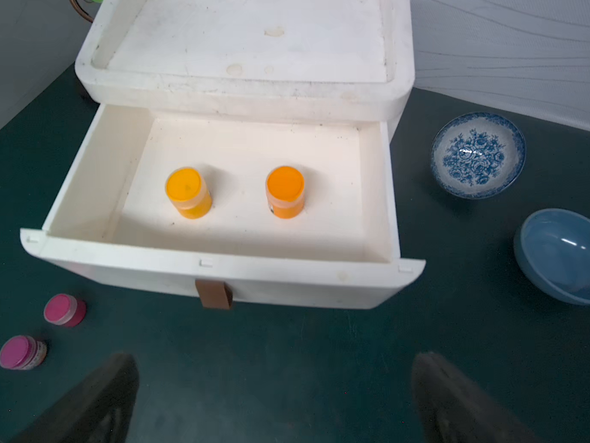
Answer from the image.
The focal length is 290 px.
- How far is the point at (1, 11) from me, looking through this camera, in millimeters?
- About 459 mm
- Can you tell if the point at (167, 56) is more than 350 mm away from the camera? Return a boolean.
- False
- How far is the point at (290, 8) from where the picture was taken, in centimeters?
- About 28.0 cm
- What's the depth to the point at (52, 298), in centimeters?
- About 37.9 cm
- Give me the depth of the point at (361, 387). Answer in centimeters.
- About 36.2 cm
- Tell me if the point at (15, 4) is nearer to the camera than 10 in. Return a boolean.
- False
